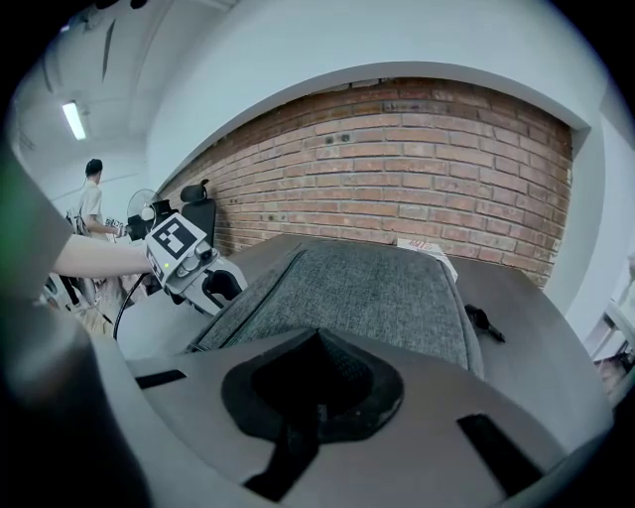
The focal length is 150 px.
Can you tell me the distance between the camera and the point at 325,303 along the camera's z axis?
13.1 centimetres

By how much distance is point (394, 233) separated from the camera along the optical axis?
0.573m

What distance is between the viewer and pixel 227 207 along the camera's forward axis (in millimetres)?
1032

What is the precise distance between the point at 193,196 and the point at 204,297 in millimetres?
1209

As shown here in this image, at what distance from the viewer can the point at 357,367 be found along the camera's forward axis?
0.216ft

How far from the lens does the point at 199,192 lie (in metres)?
0.914

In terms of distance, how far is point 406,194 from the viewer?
1.630 ft

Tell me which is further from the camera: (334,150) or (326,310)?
(334,150)

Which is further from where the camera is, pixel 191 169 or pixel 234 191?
pixel 191 169

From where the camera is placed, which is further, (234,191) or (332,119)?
(234,191)

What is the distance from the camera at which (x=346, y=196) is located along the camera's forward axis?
24.04 inches

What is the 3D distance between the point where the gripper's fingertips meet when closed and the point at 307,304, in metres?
0.027

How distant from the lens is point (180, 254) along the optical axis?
0.551ft

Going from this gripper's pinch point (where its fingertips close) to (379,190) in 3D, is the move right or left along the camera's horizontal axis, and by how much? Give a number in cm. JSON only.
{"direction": "right", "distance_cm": 25.0}

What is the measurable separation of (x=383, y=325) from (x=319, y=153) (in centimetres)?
69.6

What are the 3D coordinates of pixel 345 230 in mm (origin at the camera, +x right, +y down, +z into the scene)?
(128, -111, 670)

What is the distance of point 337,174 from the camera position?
0.589 m

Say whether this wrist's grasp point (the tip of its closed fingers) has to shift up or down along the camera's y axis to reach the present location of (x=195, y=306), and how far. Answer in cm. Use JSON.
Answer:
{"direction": "down", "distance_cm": 2.4}

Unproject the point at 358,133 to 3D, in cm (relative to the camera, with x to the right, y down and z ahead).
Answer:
(16.1, -47.8, 48.4)

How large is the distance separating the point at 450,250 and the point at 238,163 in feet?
4.081

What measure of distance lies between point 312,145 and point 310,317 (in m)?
0.718

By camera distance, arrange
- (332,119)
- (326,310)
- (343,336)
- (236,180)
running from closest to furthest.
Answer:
(343,336)
(326,310)
(332,119)
(236,180)

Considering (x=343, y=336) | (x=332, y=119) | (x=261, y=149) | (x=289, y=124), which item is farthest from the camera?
(x=261, y=149)

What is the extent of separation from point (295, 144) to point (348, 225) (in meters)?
0.470

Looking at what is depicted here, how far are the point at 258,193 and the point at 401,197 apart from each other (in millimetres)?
767

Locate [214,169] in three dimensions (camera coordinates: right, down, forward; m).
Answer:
(-0.820, -0.685, 0.961)

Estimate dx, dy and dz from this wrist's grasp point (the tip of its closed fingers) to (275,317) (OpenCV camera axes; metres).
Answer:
(-0.031, 0.002, 0.018)
